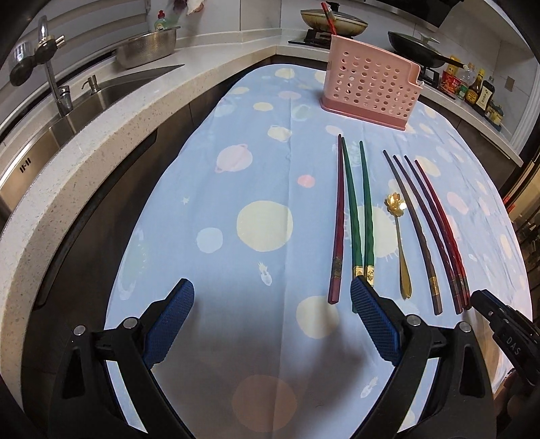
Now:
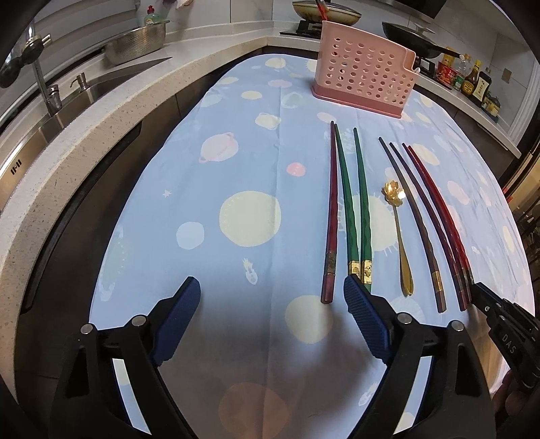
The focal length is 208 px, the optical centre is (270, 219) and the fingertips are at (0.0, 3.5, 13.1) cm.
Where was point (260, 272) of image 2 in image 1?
[274, 275]
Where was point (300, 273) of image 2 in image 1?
[309, 276]
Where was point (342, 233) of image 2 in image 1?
[347, 240]
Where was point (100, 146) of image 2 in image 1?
[118, 151]
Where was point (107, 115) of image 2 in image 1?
[125, 122]
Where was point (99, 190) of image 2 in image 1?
[116, 194]
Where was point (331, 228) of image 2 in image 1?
[338, 236]
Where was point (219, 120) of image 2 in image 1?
[233, 130]
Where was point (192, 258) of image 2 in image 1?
[211, 261]
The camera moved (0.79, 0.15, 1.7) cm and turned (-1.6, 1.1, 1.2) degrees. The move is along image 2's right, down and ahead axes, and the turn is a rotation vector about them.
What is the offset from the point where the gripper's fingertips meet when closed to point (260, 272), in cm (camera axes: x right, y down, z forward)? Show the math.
In image 1: (274, 275)
Lens distortion: too large to triangulate
Depth by eye ~ 14.5 cm
Right of the camera = (x - centre x) * depth / focal length = (260 - 270) * 14.5 / 208 = -0.7 cm
Down from the camera = (y - centre y) * depth / focal length = (272 - 219) * 14.5 / 208 = 3.7 cm
From the fingertips = (right, down, depth) - fingertips = (-0.7, 3.7, 14.5) - (0.0, 3.5, 13.1) = (-0.7, 0.2, 1.4) cm
Between the fingers? maybe
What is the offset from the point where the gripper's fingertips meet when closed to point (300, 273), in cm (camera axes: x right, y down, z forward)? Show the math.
In image 1: (309, 276)
Lens distortion: small
Without the rotation = (309, 276) rotated by (1.6, -1.1, -1.2) degrees = (306, 269)
Disparity in x = 306 - 300 = 6 px, too small to triangulate
Depth by eye ~ 14.6 cm
Right of the camera = (x - centre x) * depth / focal length = (300 - 270) * 14.6 / 208 = 2.1 cm
Down from the camera = (y - centre y) * depth / focal length = (273 - 219) * 14.6 / 208 = 3.8 cm
From the fingertips = (right, down, depth) - fingertips = (2.1, 3.8, 14.6) - (0.0, 3.5, 13.1) = (2.1, 0.3, 1.5) cm
Between the fingers? maybe
